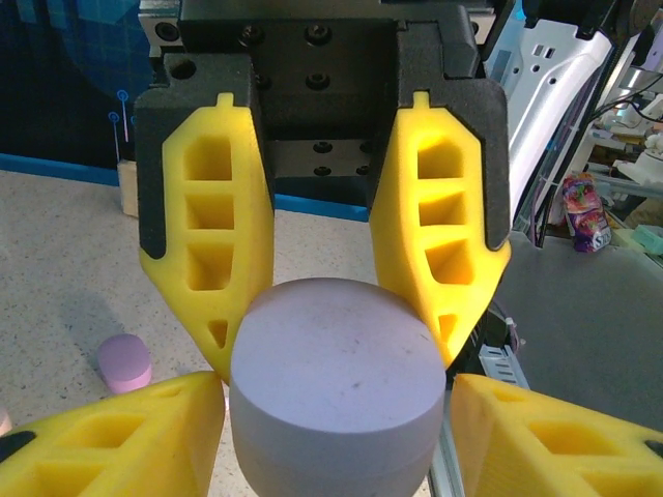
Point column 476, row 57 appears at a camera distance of 9.3 centimetres.
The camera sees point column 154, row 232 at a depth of 8.8 centimetres.
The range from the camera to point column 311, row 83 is 11.2 centimetres.
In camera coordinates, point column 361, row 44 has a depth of 10.0 centimetres.
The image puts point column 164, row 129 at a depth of 8.9 centimetres.
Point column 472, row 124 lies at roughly 9.2 centimetres from the camera.
